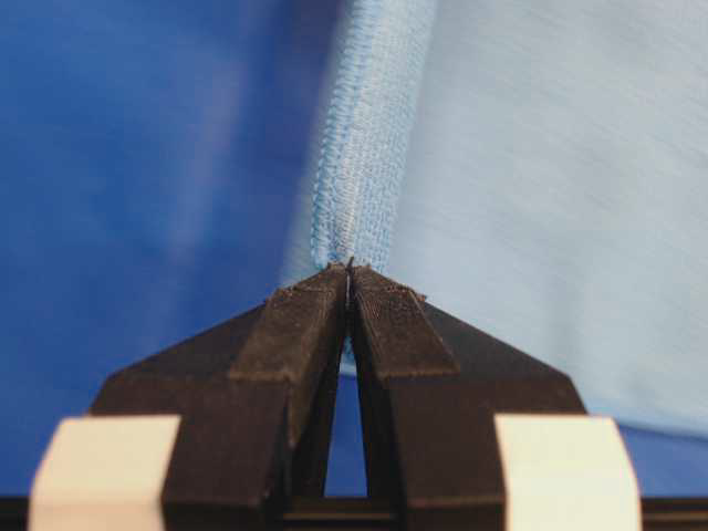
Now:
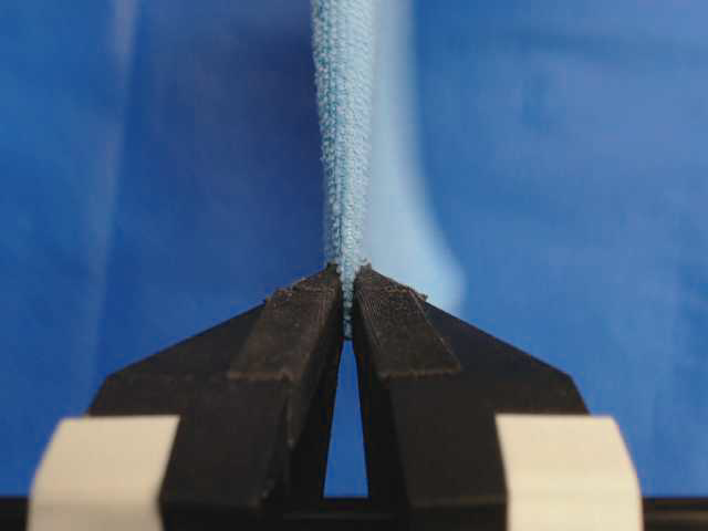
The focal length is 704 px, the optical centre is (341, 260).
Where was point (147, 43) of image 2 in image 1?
out of view
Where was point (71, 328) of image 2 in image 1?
[124, 315]
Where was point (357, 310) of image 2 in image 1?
on the gripper
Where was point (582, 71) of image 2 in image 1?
out of view
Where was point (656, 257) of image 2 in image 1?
out of view
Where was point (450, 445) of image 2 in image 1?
on the gripper
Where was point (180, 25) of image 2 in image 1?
out of view
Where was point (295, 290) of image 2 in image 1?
on the gripper
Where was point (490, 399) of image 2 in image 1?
on the gripper
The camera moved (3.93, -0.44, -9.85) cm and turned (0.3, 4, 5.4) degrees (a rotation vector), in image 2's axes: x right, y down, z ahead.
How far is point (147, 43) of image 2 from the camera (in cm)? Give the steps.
Same point in image 1: out of view, so can't triangulate
Estimated depth ≈ 33.1 cm
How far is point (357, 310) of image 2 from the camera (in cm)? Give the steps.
Same point in image 1: it moves with the camera, so can't triangulate
Estimated depth ≈ 13.7 cm
